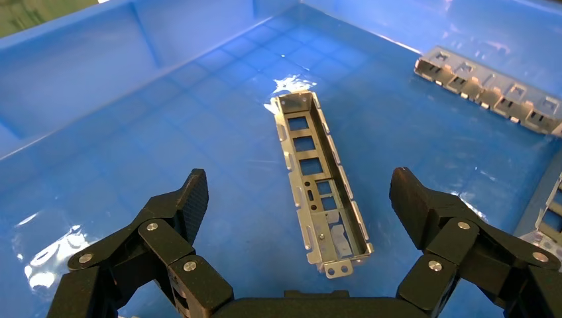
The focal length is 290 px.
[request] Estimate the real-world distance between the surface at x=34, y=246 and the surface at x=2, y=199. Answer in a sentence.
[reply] They're about 6.6 cm apart.
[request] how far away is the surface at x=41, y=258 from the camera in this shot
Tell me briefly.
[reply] Roughly 22.7 cm.
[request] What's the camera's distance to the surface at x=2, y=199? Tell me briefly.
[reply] Close to 25.7 cm.
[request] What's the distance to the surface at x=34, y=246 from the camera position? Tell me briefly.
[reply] Roughly 23.2 cm from the viewpoint.
